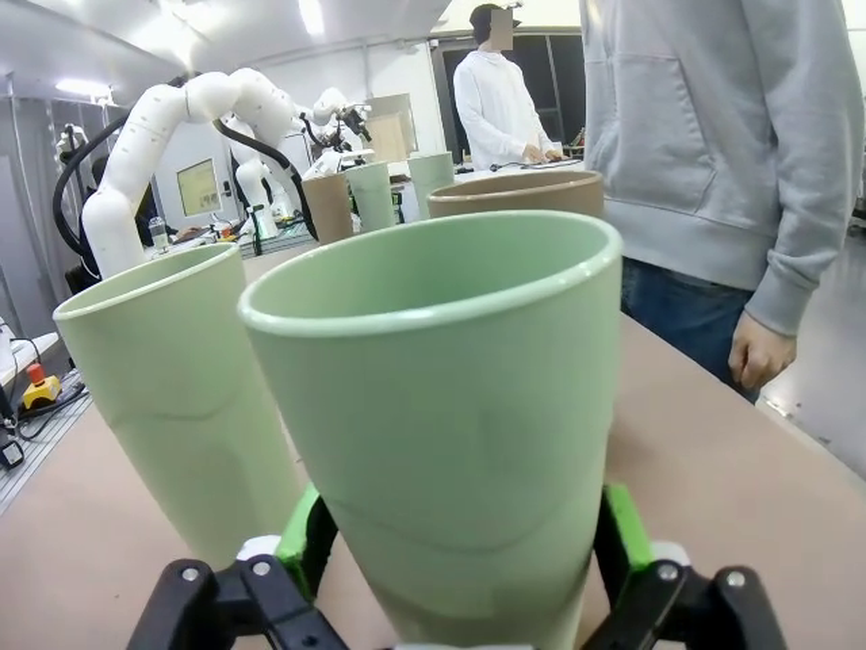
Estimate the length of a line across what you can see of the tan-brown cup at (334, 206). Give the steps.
Actual span ≈ 7.3 cm
Endpoints: (311, 213), (348, 203)
Apparent span = √((348 - 311)² + (213 - 203)²) = 38 px
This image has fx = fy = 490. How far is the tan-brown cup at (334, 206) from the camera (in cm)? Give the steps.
Depth = focal length × actual span / apparent span = 490 × 7.3 / 38 = 94.1 cm
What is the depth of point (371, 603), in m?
0.210
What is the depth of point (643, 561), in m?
0.089
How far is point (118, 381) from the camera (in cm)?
15.9
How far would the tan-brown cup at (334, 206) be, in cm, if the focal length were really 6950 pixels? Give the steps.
Depth = focal length × actual span / apparent span = 6950 × 7.3 / 38 = 1335.1 cm
